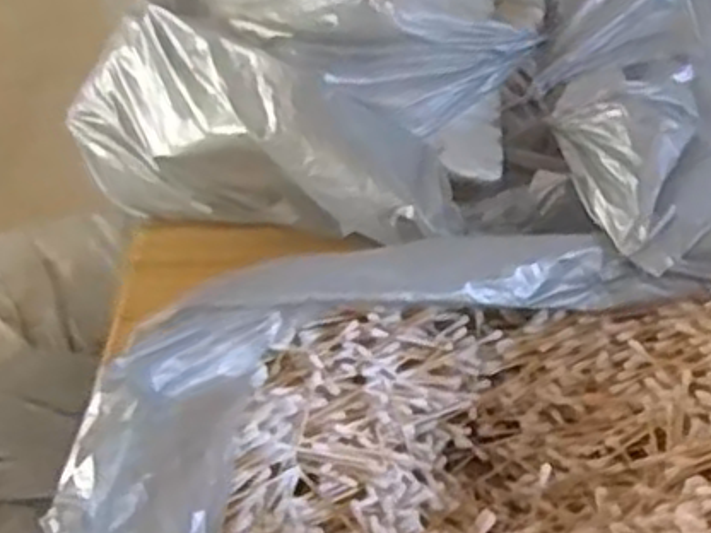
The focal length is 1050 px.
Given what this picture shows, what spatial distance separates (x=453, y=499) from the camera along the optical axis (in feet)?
2.04

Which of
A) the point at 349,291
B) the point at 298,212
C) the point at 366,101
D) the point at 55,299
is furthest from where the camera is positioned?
the point at 55,299

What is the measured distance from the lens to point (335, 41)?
0.68 metres

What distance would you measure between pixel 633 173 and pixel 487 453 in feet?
0.65

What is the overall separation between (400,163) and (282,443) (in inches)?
7.75

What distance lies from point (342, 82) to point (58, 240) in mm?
727

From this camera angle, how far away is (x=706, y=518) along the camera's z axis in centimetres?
52.0

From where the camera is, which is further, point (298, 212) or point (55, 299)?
point (55, 299)

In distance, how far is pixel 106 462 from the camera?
477mm

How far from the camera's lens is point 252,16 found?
732 mm

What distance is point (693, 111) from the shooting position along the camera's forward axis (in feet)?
2.24

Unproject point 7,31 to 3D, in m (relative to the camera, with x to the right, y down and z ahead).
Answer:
(-0.657, -0.452, 2.048)

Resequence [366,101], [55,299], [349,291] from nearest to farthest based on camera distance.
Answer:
[349,291]
[366,101]
[55,299]

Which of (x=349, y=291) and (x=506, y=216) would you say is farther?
(x=506, y=216)

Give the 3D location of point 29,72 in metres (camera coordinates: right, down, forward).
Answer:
(-0.622, -0.378, 2.074)

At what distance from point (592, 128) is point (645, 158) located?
4.4 centimetres

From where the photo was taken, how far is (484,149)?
0.79 metres

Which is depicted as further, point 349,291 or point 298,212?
point 298,212

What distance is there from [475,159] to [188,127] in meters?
0.21

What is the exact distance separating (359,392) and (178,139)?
0.777ft

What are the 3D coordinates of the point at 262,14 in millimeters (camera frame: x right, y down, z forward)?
(-64, -175, 725)

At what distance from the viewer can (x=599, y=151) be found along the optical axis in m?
0.65

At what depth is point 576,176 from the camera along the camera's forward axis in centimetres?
65.7
